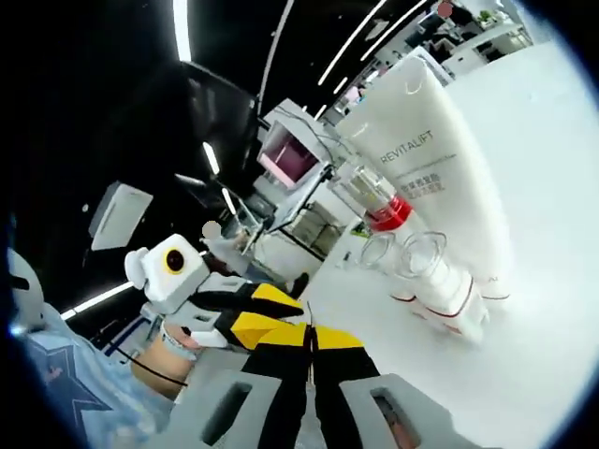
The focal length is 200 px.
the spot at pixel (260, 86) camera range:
286 centimeters
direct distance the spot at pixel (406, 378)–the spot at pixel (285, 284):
171 centimeters
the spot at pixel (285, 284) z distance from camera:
178 centimeters
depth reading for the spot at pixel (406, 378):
14 centimeters
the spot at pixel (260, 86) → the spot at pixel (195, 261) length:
398 centimeters
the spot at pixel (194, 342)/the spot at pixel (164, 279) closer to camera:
The spot at pixel (164, 279)
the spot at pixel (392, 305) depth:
22 centimeters
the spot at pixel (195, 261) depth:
19 centimeters
